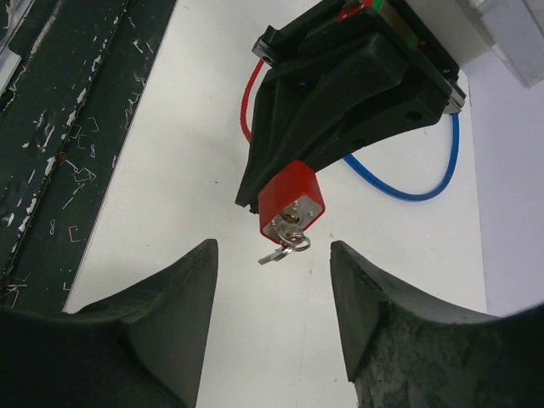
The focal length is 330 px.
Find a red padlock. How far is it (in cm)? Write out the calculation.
Position in the image: (291, 199)
Endpoints: (261, 232), (315, 178)
Span in the image = √((315 - 261)² + (232 - 178)²) = 76 px
True span ≈ 3.9 cm
Depth = focal length · true span / span in the image = 330 · 3.9 / 76 = 16.9 cm
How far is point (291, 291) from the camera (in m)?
0.38
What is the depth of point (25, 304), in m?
0.25
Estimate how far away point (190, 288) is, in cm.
10.4
